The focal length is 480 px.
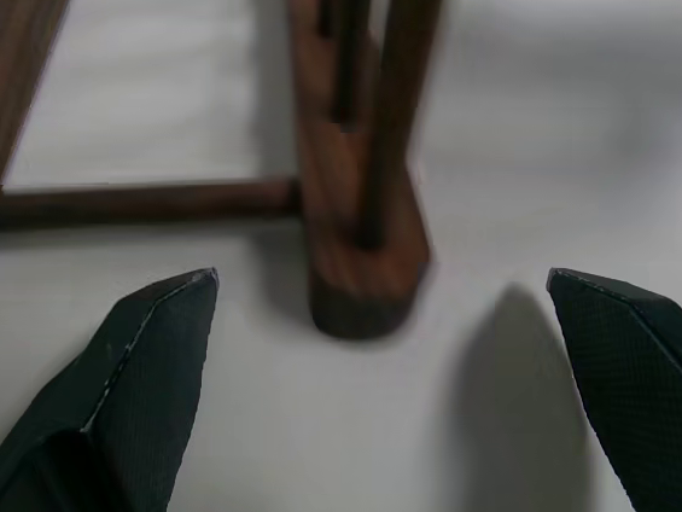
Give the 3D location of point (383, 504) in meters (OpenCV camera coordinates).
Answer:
(0.007, 0.043, 0.083)

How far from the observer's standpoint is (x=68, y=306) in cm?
10.0

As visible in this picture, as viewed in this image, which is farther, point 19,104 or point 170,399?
point 19,104

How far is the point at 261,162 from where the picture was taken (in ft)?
0.418

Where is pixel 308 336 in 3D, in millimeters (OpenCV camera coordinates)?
(-7, 17, 101)

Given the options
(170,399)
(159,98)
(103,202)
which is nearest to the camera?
(170,399)

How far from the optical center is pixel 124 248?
0.356 feet

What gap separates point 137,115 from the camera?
13.5 cm

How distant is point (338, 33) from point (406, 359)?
6.9 centimetres

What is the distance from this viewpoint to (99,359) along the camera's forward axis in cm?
6.4

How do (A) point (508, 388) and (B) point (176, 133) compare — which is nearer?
(A) point (508, 388)

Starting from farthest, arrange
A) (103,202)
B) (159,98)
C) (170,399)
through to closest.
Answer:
(159,98)
(103,202)
(170,399)

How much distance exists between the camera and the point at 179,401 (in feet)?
0.266

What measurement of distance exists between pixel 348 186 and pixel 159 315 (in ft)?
0.152

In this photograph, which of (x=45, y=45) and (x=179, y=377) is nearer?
(x=179, y=377)

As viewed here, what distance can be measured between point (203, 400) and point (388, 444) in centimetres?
3.6

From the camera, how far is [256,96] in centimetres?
14.4

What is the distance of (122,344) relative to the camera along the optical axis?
0.218 ft

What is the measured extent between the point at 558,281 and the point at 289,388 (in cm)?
5.9

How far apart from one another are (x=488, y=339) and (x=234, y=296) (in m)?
0.056

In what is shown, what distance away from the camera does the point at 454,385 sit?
97mm

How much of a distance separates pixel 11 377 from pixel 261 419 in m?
0.048

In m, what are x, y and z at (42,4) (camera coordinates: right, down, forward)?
(-0.100, -0.085, 0.156)
